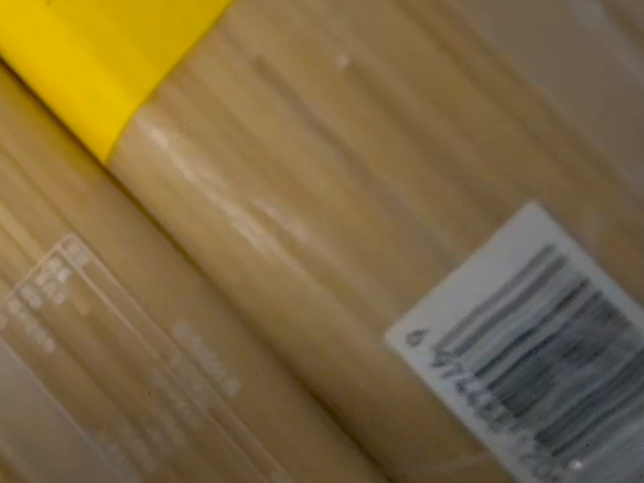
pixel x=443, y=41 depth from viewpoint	0.11 m
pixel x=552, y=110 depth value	0.11 m
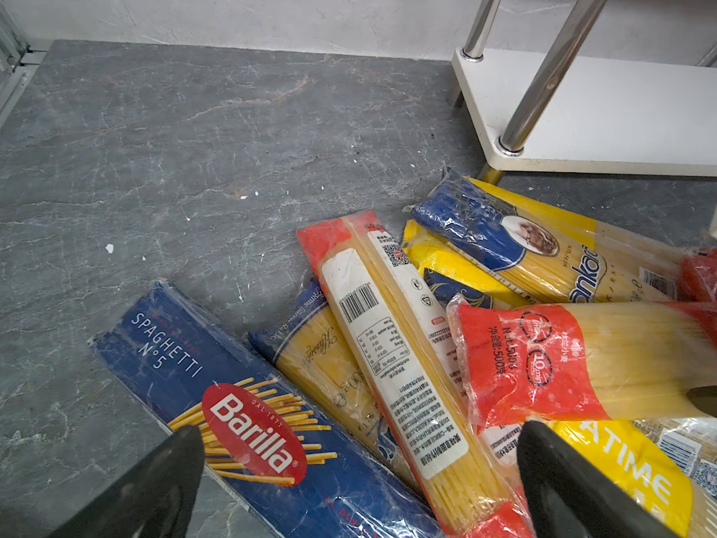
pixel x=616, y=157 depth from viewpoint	0.35 m
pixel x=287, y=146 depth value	0.39 m
